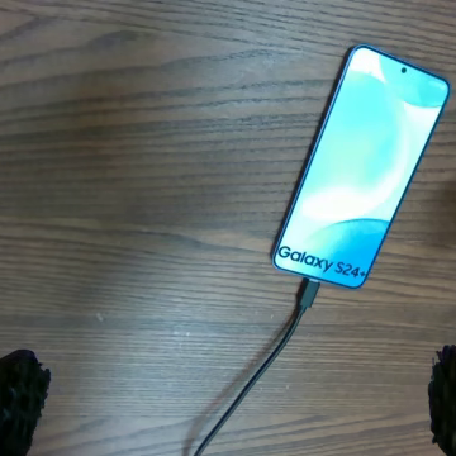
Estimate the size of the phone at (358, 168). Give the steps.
Physical size ~ 16.1 cm
Edges: (311, 277), (404, 62)
Apparent size = sqrt((404 - 311)**2 + (277 - 62)**2) = 234 px
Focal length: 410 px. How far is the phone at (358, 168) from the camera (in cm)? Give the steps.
Depth = focal length * physical size / apparent size = 410 * 16.1 / 234 = 28.2 cm
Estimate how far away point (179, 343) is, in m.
0.32
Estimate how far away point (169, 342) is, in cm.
31.7
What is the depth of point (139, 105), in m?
0.26
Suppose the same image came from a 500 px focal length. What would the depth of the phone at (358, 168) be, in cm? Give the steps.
Depth = focal length * physical size / apparent size = 500 * 16.1 / 234 = 34.4 cm
